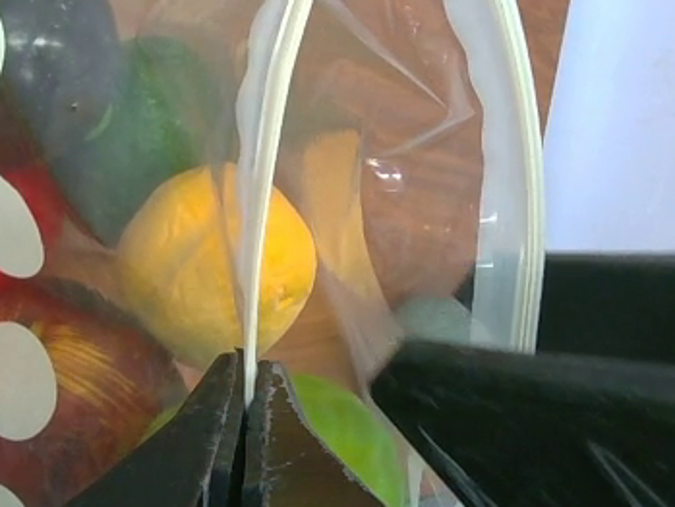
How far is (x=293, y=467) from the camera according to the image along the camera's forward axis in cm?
9.2

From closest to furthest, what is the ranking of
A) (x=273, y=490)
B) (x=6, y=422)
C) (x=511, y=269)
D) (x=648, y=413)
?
(x=273, y=490)
(x=648, y=413)
(x=511, y=269)
(x=6, y=422)

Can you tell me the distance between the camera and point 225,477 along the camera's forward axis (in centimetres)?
8.8

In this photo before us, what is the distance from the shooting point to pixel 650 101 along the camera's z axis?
2.219 feet

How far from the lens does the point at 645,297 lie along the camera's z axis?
0.500 feet

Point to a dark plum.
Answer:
(39, 20)

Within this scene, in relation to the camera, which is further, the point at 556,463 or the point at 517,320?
the point at 517,320

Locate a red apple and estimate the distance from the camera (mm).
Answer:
(49, 389), 171 mm

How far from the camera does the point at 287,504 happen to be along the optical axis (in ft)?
0.261

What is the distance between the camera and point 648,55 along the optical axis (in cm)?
68.3

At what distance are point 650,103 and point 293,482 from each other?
67.2cm

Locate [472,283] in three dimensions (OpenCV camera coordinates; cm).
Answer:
(2.9, 0.6, 16.2)

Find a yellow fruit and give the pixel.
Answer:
(213,262)

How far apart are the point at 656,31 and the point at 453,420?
657mm

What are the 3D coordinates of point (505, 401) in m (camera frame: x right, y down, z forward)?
(0.025, 0.022, 0.116)

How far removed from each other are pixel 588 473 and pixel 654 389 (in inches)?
0.65

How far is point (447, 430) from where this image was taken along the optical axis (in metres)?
0.123

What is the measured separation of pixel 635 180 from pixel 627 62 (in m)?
0.109

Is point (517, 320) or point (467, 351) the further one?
point (517, 320)

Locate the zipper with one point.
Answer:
[262, 136]

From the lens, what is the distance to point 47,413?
0.562 ft
